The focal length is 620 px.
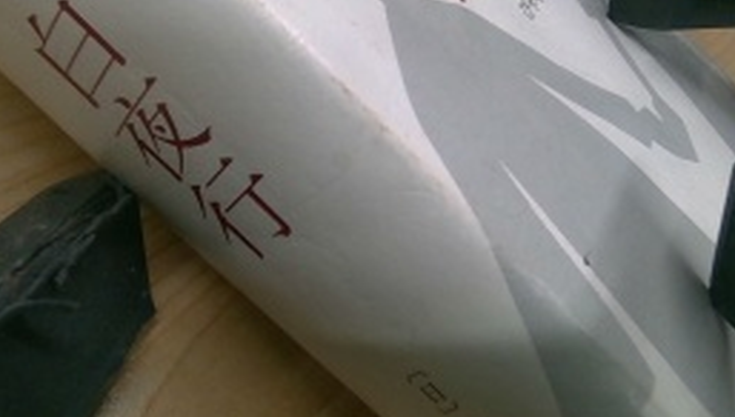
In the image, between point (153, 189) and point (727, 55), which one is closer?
point (153, 189)

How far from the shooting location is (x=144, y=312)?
87 mm

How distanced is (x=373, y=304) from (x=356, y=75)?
0.026m

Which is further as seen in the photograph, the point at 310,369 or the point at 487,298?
the point at 310,369

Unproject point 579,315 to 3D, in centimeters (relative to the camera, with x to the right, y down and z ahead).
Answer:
(2.5, 1.2, 7.3)

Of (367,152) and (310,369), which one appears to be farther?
(310,369)

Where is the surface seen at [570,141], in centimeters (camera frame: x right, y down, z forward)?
(3.0, -1.0, 9.1)

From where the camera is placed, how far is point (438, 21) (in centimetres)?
8.4

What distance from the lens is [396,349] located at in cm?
7.6

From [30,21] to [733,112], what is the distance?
6.06 inches

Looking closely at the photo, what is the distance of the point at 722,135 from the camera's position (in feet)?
0.445

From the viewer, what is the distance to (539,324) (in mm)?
72

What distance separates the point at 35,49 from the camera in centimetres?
7.1

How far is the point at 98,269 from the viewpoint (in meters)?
0.074

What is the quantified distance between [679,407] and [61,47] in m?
0.085

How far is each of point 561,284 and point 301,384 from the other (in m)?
0.053

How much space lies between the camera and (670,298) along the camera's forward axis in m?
0.086

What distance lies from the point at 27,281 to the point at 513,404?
0.055 metres

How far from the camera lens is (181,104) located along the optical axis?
0.068m

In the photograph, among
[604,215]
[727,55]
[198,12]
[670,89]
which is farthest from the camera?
[727,55]

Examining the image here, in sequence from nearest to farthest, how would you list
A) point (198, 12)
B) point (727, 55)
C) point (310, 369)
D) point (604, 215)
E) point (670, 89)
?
point (198, 12) → point (604, 215) → point (310, 369) → point (670, 89) → point (727, 55)

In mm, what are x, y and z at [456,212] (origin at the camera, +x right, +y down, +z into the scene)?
(10, 0, 70)
